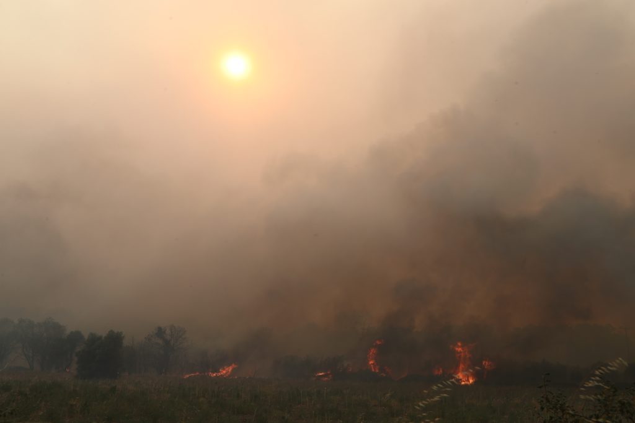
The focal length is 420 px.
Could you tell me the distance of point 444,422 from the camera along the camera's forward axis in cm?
3378

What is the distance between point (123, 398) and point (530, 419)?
3587 cm

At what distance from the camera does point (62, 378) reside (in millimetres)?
68438

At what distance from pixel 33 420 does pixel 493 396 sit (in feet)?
187

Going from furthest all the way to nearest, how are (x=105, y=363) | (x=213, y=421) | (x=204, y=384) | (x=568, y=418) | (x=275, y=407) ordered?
(x=105, y=363)
(x=204, y=384)
(x=275, y=407)
(x=213, y=421)
(x=568, y=418)

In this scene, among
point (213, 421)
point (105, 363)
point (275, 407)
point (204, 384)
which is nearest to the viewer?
point (213, 421)

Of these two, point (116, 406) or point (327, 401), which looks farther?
point (327, 401)

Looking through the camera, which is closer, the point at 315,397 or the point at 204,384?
the point at 315,397

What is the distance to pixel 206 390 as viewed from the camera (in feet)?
155

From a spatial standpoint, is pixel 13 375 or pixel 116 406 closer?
pixel 116 406

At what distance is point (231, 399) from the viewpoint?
1649 inches

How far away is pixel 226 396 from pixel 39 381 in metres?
24.0

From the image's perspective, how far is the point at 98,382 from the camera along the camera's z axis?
5875 centimetres

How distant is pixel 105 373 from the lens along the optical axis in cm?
7412

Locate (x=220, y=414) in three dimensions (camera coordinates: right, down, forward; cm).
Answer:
(-817, 1712, 3538)

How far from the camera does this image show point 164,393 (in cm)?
4259

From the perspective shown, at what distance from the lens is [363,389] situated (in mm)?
64250

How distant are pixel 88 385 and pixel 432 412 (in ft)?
124

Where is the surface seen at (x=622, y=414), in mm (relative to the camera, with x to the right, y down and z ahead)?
(7286, 4847, 10047)

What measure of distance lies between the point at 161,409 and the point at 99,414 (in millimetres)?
4676

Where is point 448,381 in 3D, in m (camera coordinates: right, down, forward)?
(3.70, 4.82, 11.91)

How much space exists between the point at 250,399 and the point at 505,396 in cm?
3982

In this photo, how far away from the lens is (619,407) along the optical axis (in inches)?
396
